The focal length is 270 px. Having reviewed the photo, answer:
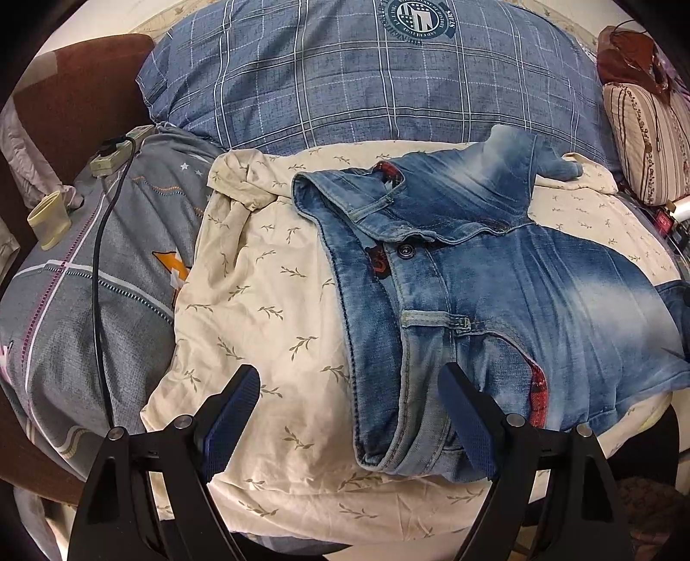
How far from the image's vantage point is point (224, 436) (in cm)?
7.0

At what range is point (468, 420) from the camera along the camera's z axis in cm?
7.8

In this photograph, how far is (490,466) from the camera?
0.056 m

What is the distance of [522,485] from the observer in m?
0.041

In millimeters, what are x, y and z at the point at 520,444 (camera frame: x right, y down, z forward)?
(50, 44, 56)

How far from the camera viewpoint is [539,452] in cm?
5.0

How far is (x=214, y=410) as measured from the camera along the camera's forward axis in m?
0.074

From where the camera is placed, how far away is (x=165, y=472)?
4.4 cm

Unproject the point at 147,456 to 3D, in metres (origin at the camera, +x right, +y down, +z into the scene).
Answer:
(-0.059, 0.048, 0.050)

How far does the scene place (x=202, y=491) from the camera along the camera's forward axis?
0.140 ft
